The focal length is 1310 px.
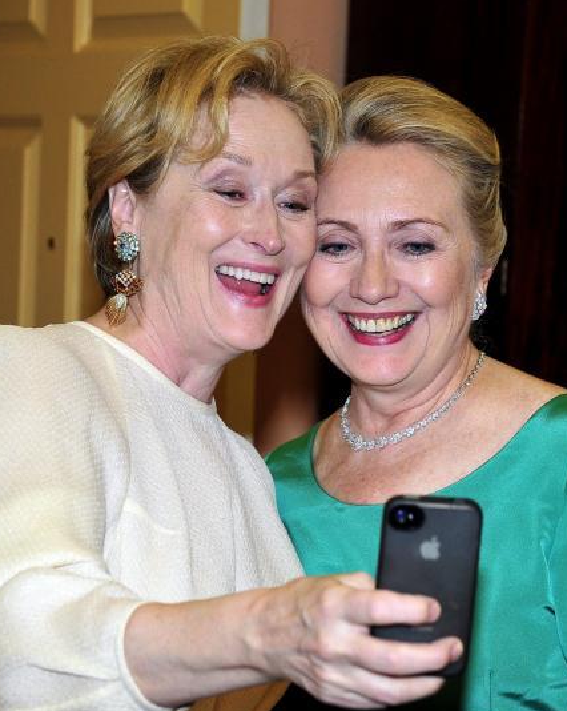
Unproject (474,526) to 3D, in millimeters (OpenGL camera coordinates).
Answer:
(156, -139, -1061)

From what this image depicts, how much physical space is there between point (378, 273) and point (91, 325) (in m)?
0.45

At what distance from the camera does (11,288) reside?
3.29m

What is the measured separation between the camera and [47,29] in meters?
3.20

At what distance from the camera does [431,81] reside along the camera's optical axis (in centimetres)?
277

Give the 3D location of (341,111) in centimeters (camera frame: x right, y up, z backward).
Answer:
(8, 35, -189)

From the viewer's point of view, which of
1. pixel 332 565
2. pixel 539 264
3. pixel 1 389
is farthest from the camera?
pixel 539 264

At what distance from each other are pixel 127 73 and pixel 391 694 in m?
0.94

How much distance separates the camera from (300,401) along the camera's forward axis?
10.4 feet

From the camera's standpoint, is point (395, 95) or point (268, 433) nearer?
point (395, 95)

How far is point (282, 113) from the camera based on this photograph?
1.73 m

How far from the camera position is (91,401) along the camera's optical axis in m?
1.41

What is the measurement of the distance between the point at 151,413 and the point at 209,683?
0.51 m

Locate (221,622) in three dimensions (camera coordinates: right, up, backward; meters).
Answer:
(-0.05, -0.22, -1.07)

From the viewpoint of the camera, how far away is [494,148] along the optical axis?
1.94m

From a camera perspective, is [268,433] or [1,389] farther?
[268,433]

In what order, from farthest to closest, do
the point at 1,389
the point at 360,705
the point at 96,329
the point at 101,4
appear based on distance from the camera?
the point at 101,4
the point at 96,329
the point at 1,389
the point at 360,705

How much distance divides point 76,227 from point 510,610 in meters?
1.79

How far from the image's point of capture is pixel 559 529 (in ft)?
5.65

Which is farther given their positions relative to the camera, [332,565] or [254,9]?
[254,9]

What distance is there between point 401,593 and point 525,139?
168cm

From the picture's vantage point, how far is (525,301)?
2.58 metres

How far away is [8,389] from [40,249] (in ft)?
6.39
